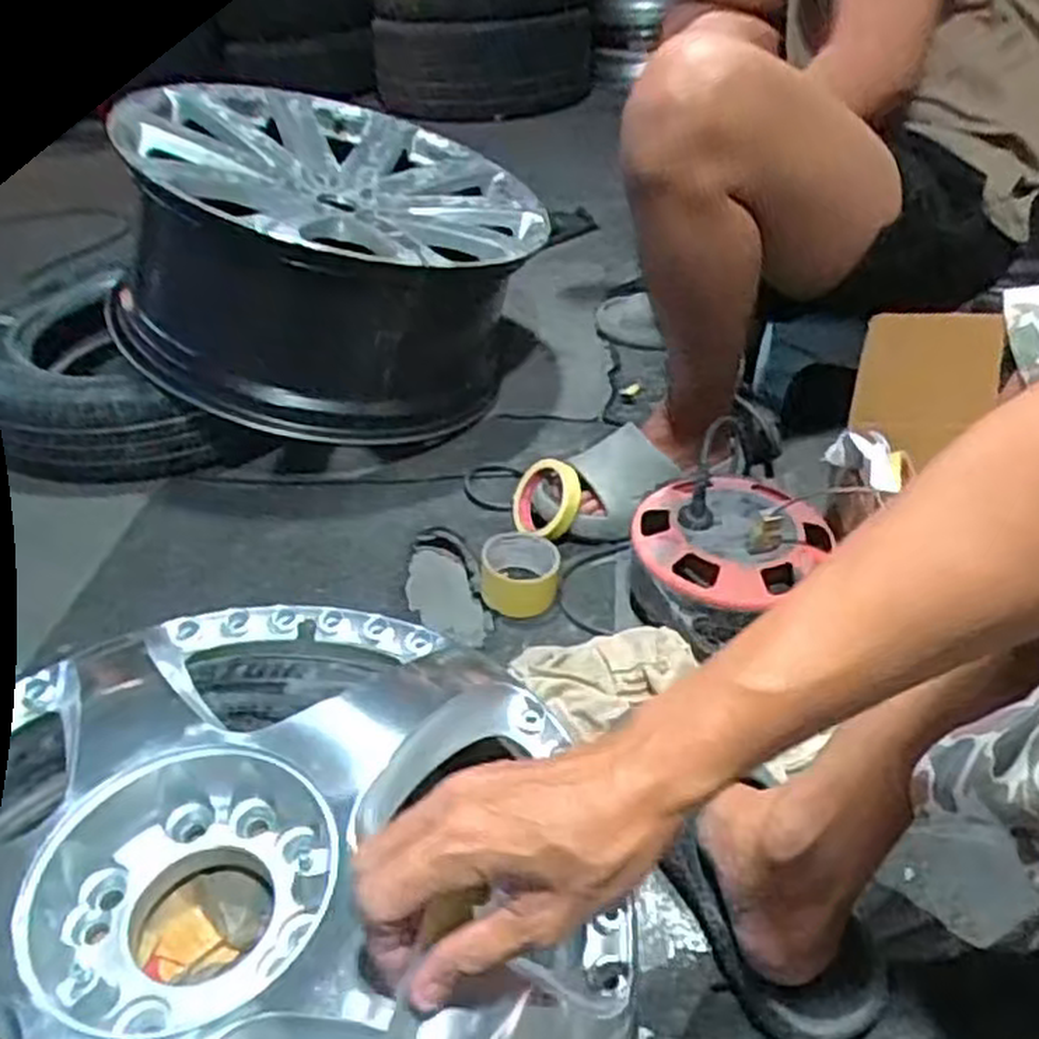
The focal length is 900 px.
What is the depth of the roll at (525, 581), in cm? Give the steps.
Edge pixels: (517, 531), (517, 619)
Physical size ≈ 9.6 cm
Apparent size = 619 - 531 = 88 px
Depth = focal length * physical size / apparent size = 900 * 9.6 / 88 = 98.2 cm
